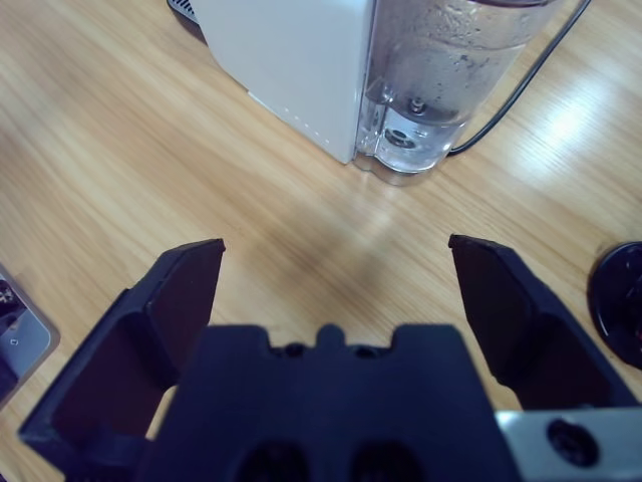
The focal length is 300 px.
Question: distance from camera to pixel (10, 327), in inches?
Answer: 9.2in

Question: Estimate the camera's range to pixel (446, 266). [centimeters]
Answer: 25.6cm

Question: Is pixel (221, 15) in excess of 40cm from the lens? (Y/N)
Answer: N

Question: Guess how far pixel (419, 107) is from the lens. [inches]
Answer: 7.1in

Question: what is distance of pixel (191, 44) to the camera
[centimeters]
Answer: 30.7cm

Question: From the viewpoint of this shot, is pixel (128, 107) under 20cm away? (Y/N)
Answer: N

